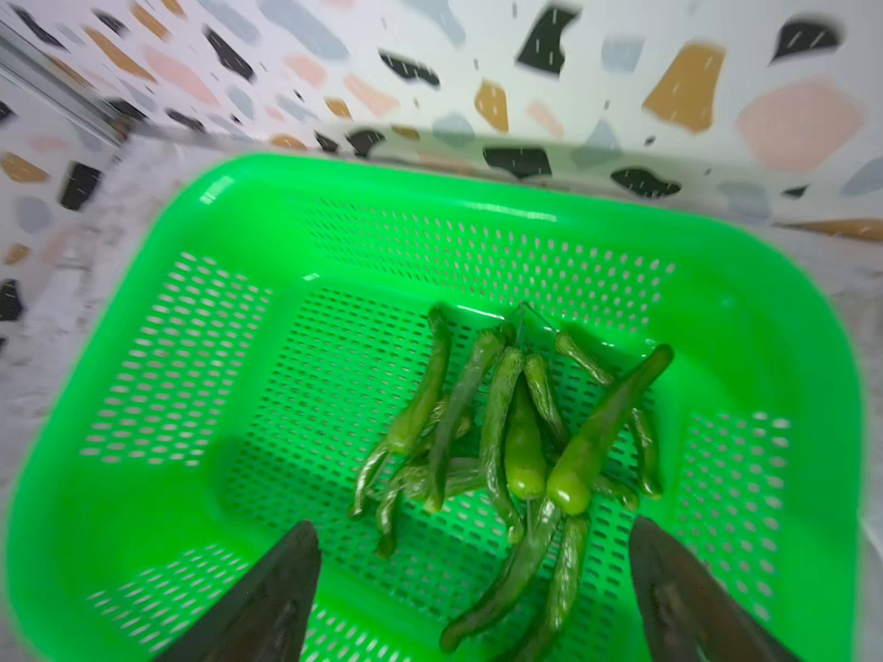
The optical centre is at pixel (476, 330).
Give the vector from the gripper fingertips to the pepper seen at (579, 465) in cm, in the camera frame with x right, y down, z forward. [5.2, 1.3, 9.1]
